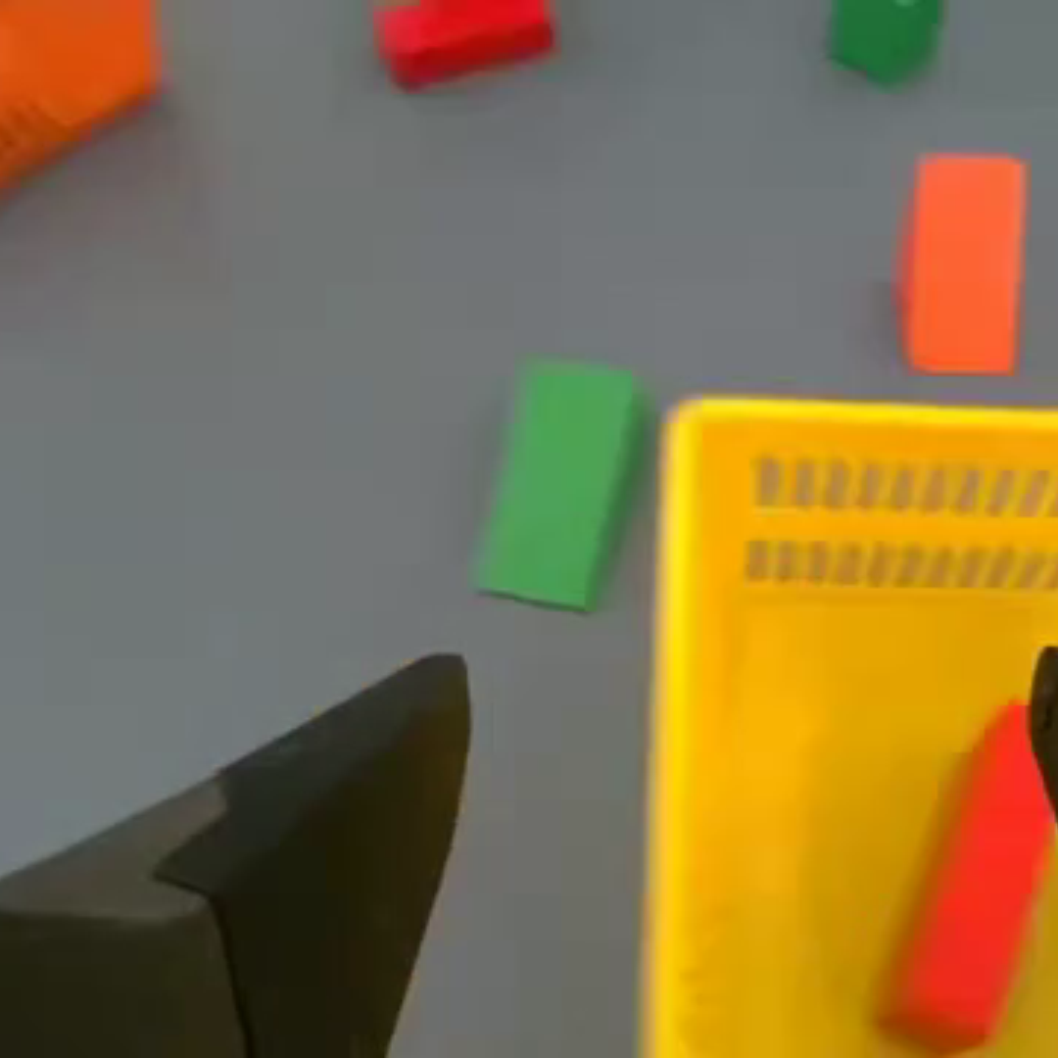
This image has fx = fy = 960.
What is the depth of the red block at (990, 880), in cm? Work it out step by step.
Actual size: about 1.9 cm
Edge pixels: (936, 862), (1036, 896)
Apparent size = sqrt((1036 - 936)^2 + (896 - 862)^2) = 106 px
Depth = focal length * actual size / apparent size = 960 * 1.9 / 106 = 17.2 cm
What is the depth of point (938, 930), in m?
0.174
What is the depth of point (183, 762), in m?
0.209
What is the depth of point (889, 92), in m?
0.345
